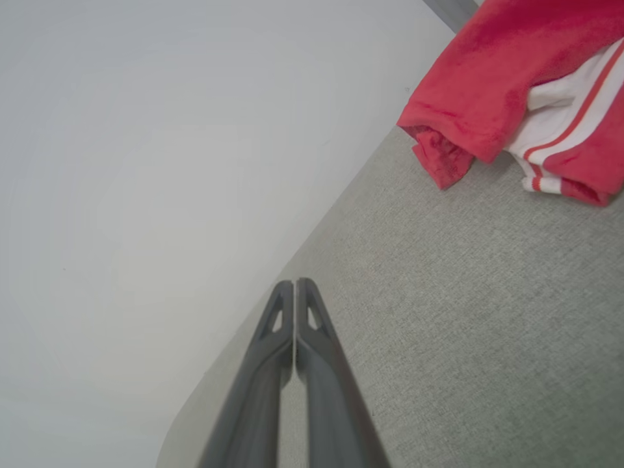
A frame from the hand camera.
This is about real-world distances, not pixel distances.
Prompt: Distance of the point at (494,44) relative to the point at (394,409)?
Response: Roughly 241 mm.

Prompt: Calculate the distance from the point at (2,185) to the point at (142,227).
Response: Roughly 243 mm.

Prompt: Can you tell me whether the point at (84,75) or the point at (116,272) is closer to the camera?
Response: The point at (84,75).

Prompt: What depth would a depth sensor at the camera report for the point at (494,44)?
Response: Roughly 212 mm.

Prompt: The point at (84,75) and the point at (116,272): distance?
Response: Roughly 367 mm.

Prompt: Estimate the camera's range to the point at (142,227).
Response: Roughly 605 mm.

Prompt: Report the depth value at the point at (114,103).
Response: Roughly 501 mm.

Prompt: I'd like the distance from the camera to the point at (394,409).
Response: Roughly 201 mm.

